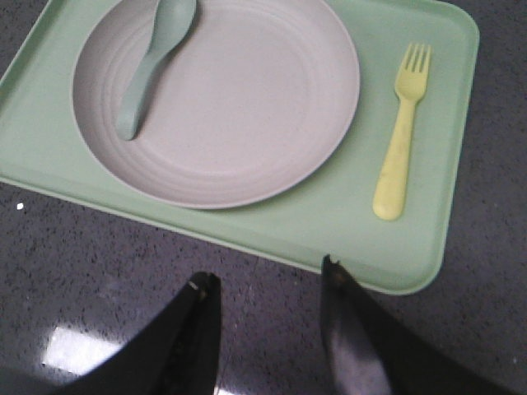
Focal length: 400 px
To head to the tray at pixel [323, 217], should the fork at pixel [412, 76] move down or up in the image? down
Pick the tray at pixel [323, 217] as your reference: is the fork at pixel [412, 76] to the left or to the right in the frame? right
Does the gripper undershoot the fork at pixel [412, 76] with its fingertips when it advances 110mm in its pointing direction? yes
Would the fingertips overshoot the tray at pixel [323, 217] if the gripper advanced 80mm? no
